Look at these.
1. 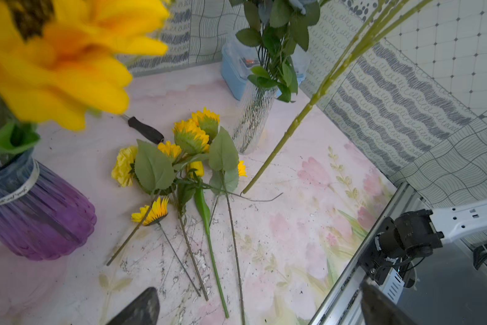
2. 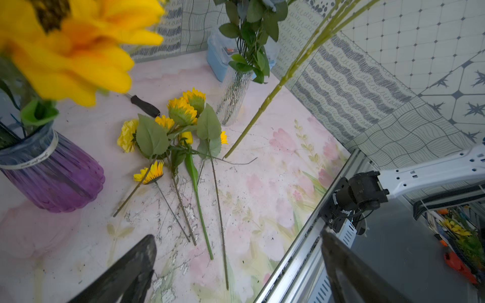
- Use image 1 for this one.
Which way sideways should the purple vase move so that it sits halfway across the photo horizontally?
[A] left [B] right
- B
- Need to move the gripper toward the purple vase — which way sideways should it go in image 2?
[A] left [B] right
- A
